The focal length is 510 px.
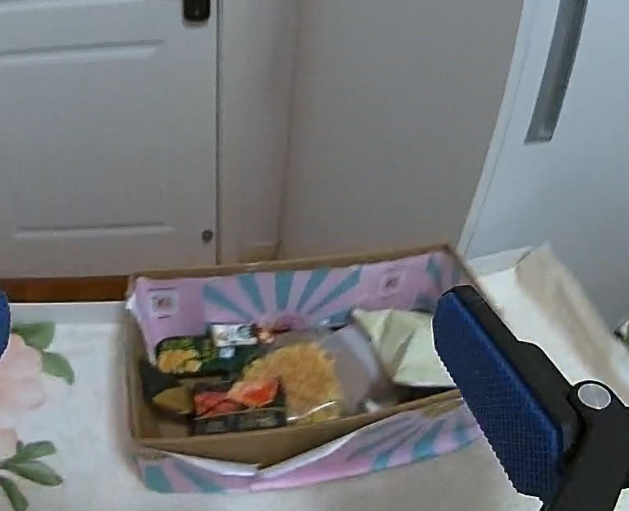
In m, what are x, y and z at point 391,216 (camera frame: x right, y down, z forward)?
(0.121, -0.058, 0.792)

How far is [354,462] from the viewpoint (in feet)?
1.327

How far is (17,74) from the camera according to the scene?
3.273 feet

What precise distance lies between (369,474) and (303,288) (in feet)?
0.614

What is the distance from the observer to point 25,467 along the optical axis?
0.362 meters

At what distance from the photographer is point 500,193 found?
0.575 m

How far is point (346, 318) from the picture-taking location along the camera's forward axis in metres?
0.523

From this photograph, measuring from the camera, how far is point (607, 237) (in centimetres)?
76.1

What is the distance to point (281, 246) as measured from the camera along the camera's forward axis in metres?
1.559

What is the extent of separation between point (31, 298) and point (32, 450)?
116.9 cm

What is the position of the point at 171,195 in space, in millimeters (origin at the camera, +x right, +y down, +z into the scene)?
(-396, -164, 1360)

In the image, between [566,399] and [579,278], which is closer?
[566,399]

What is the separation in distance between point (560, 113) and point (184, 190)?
1058 mm

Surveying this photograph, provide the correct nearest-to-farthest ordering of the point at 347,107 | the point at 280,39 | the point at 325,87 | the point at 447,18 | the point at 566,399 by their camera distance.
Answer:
the point at 566,399
the point at 447,18
the point at 347,107
the point at 325,87
the point at 280,39

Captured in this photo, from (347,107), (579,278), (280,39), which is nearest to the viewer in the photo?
(579,278)

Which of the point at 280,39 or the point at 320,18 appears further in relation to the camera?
the point at 280,39

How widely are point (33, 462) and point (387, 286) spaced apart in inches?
14.69

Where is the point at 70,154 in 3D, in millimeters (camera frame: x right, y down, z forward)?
(-630, -248, 1183)

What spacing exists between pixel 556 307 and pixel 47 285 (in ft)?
4.601

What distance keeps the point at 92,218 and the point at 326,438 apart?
1200mm

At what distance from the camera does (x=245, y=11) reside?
1066mm

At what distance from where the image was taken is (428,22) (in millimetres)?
583

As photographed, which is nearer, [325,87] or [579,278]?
[579,278]
